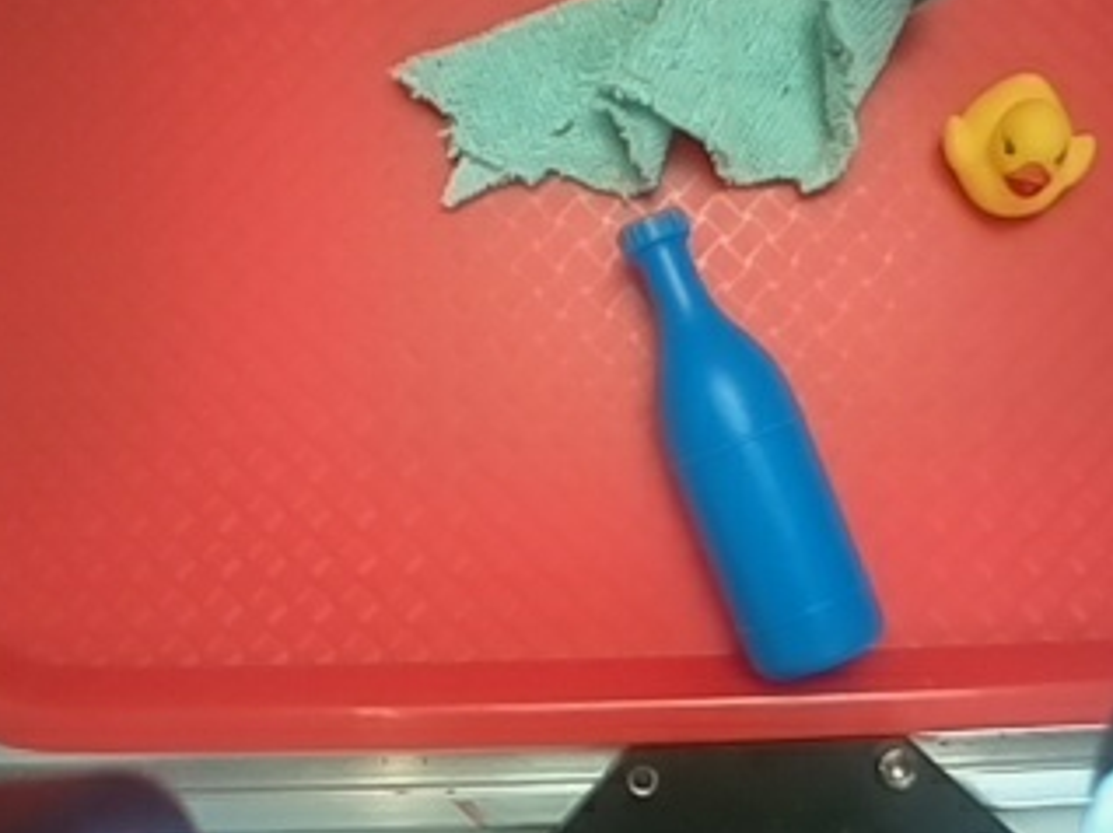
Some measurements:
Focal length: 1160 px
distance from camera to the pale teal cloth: 273 mm.
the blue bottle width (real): 31 mm.
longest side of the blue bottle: 109 mm.
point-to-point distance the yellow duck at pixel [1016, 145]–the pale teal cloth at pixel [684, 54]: 80 mm.
